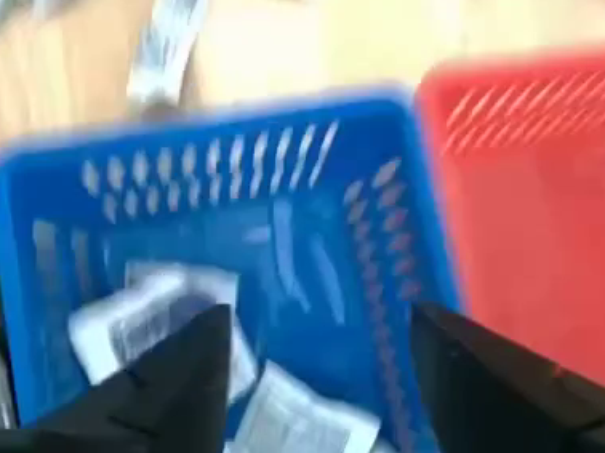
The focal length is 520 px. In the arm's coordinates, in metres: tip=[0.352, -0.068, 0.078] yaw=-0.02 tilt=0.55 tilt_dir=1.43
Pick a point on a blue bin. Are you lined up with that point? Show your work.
Blue bin: at (220, 231)
Going straight down, the gripper lands at: (283, 325)
Offset right in the image ≈ -0.023 m
Offset up in the image ≈ 0.034 m
Image right, in the arm's axes = (cos(yaw), sin(yaw)) = (cos(-0.02), sin(-0.02)) = (1.000, -0.020)
Image up, in the arm's axes = (-sin(yaw), cos(yaw)) = (0.020, 1.000)
Move = offset right * image right + offset up * image up = -0.023 * (1.000, -0.020) + 0.034 * (0.020, 1.000) = (-0.022, 0.034) m
New position = tip + move = (0.352, -0.068) + (-0.022, 0.034) = (0.330, -0.034) m
Distance to move = sqrt((-0.022)^2 + 0.034^2) = 0.040 m
Lined up (within 0.02 m)? 0.040 >= 0.02, so no
